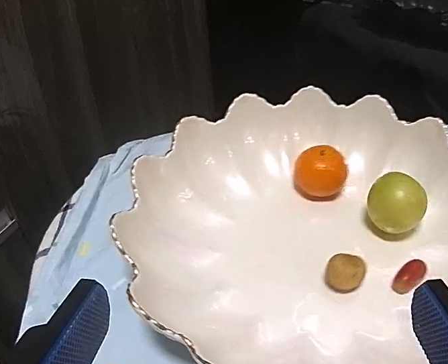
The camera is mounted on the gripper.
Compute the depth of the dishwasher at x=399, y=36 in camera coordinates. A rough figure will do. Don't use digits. Four hundred eighty-one millimetres
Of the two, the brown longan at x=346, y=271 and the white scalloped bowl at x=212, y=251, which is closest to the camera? The brown longan
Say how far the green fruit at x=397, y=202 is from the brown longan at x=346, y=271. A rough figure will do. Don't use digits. Sixty-six millimetres
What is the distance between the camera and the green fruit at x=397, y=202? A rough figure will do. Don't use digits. Two hundred eighty-four millimetres
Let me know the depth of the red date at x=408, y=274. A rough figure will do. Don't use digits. Two hundred sixty-five millimetres
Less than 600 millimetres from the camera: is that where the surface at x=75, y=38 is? Yep
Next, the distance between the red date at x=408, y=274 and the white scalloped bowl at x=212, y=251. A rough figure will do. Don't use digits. One hundred forty-six millimetres
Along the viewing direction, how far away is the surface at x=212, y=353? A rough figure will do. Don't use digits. Two hundred twelve millimetres
